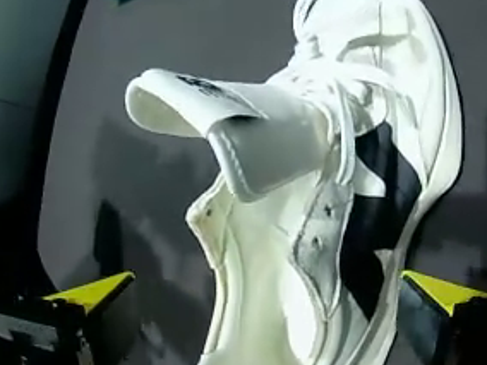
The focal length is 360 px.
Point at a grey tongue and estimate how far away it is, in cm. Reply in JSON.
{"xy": [266, 136], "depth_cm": 11.9}
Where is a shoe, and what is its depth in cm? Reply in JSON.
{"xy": [338, 149], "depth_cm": 15.5}
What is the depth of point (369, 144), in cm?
17.4
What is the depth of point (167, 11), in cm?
48.1
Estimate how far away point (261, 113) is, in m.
0.122
